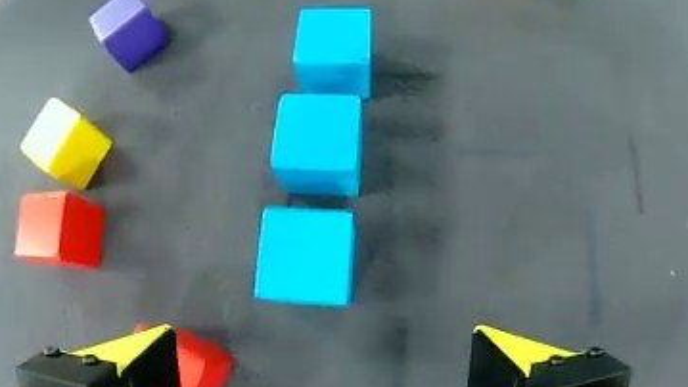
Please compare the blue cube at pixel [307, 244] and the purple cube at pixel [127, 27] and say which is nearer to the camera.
the blue cube

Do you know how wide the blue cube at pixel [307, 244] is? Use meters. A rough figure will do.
around 0.03m

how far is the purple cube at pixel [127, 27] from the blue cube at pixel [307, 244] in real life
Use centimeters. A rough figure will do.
around 15cm

